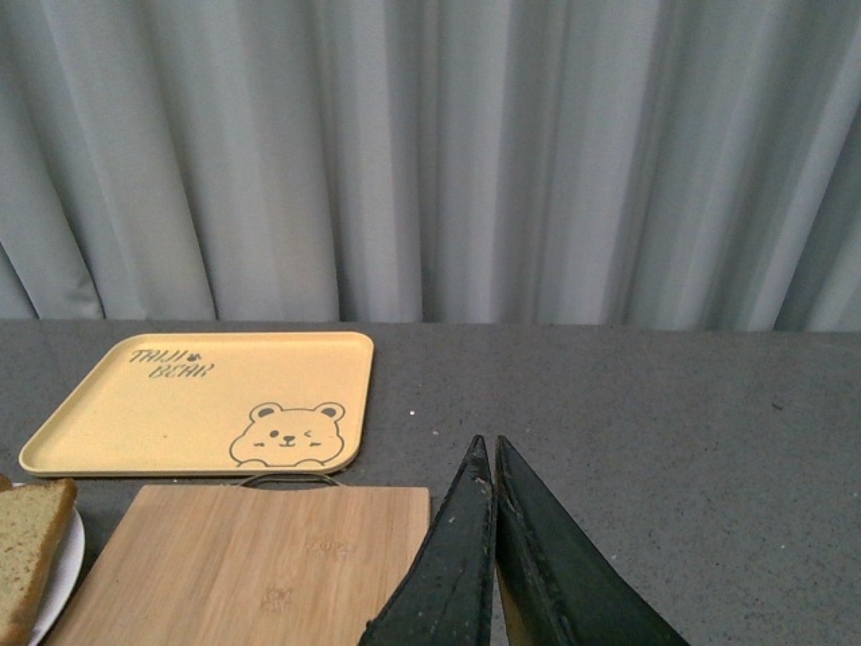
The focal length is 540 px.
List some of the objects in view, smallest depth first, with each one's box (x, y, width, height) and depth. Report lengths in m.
1. white plate: [28, 507, 57, 139], 0.356 m
2. bread slice: [0, 479, 77, 167], 0.365 m
3. wooden cutting board: [48, 486, 382, 160], 0.383 m
4. yellow tray: [19, 332, 354, 144], 0.564 m
5. gray curtain: [0, 0, 861, 330], 0.636 m

